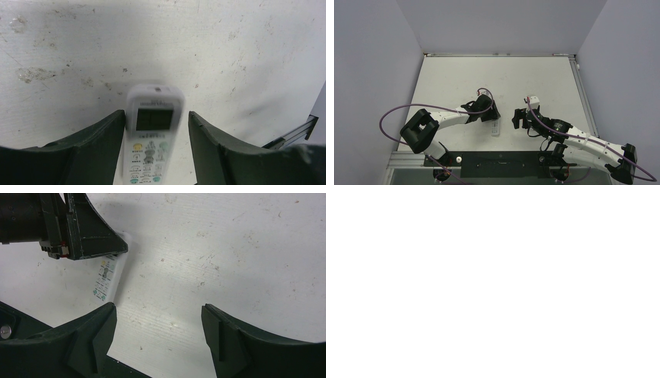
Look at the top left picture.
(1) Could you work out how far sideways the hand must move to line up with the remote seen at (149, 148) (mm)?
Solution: For the remote seen at (149, 148): 7 millimeters to the left.
